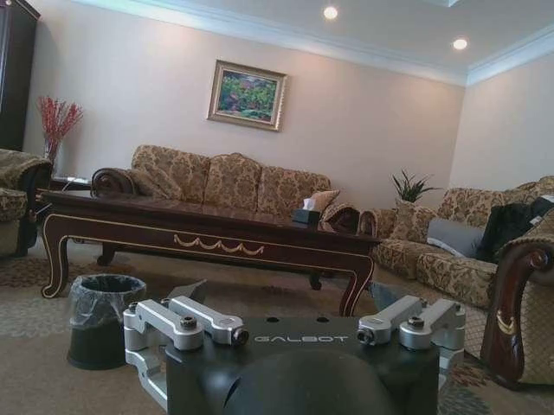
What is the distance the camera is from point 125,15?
348.4 cm

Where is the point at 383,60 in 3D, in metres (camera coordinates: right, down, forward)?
(1.294, -1.752, 3.933)

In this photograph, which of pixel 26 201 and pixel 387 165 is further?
pixel 387 165

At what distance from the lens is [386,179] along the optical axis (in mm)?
3998

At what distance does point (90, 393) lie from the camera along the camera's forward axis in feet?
3.227

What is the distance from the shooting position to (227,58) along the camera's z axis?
12.022 feet

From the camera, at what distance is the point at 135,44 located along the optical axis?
11.541ft

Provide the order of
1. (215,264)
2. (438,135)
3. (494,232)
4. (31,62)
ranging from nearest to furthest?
(494,232), (215,264), (31,62), (438,135)

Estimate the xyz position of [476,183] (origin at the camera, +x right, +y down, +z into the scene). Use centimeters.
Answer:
(222.6, -28.6, 368.0)

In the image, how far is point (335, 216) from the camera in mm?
2981

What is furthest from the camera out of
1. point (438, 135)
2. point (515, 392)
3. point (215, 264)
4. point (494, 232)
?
point (438, 135)

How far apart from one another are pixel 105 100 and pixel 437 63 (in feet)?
12.506

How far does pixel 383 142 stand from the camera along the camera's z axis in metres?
3.974

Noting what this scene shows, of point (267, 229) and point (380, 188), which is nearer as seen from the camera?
point (267, 229)

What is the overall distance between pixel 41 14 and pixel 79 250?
8.377 ft

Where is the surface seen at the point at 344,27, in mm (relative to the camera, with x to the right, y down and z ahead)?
(757, -1949, 3586)

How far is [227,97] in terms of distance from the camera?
368.4 centimetres

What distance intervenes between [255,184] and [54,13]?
8.749 feet

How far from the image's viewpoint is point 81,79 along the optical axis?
11.372ft

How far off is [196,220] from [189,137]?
7.307 ft

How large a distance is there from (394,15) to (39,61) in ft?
11.659

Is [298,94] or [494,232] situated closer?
[494,232]

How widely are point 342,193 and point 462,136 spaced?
1620mm
